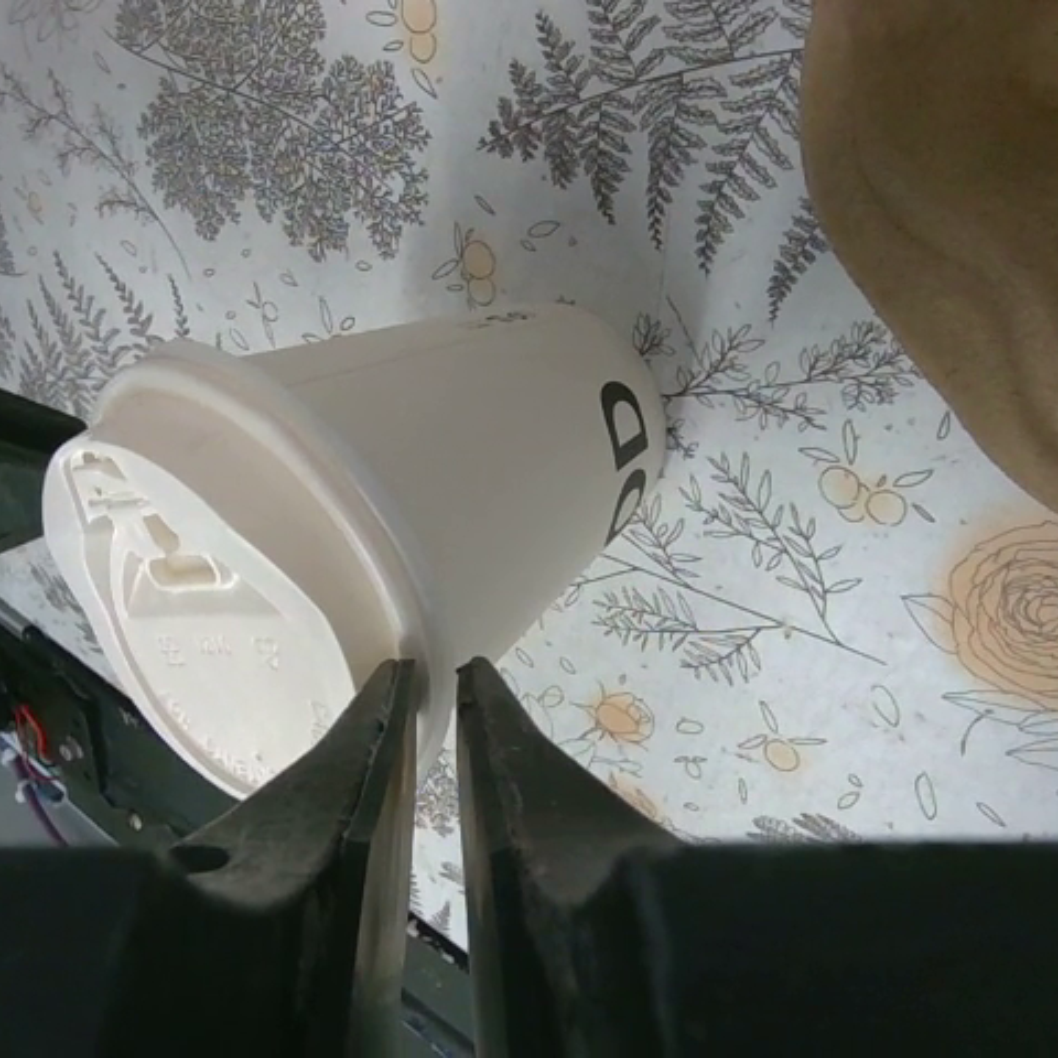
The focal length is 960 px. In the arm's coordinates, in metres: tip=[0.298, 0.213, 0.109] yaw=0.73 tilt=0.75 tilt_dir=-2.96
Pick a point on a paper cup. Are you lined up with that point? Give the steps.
Paper cup: at (333, 505)
Spot straight below the gripper: (486, 621)
Offset right in the image ~ -0.015 m
Offset up in the image ~ 0.023 m
Image right, in the arm's axes = (cos(yaw), sin(yaw)) = (cos(0.73), sin(0.73)) = (0.745, 0.667)
Image up, in the arm's axes = (-sin(yaw), cos(yaw)) = (-0.667, 0.745)
Move = offset right * image right + offset up * image up = -0.015 * (0.745, 0.667) + 0.023 * (-0.667, 0.745) = (-0.027, 0.007) m
New position = tip + move = (0.298, 0.213) + (-0.027, 0.007) = (0.271, 0.220) m
Distance to move = sqrt((-0.027)**2 + 0.007**2) = 0.028 m
Lined up (within 0.02 m)? 0.028 >= 0.02, so no
